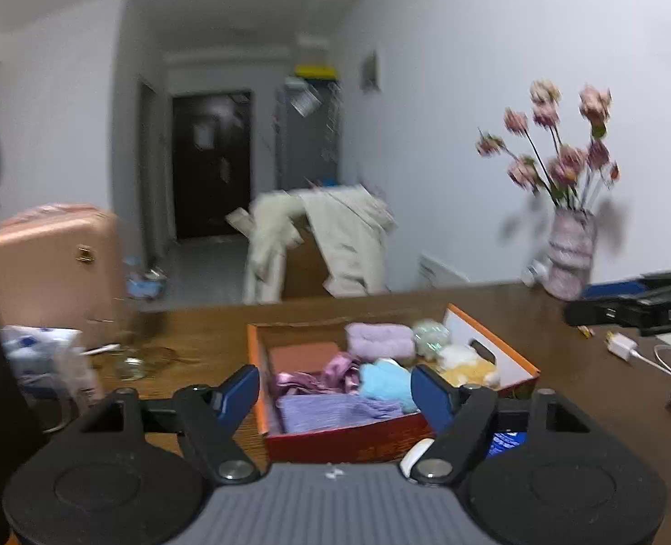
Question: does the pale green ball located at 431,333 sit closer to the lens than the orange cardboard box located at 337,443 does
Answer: No.

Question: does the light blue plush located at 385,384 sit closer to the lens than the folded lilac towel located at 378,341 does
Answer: Yes.

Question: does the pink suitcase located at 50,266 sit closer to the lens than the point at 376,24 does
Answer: Yes.

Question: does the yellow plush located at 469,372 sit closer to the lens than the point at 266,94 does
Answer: Yes.

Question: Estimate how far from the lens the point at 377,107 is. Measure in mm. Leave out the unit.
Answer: 2109

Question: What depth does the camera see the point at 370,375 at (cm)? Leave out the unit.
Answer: 39.1

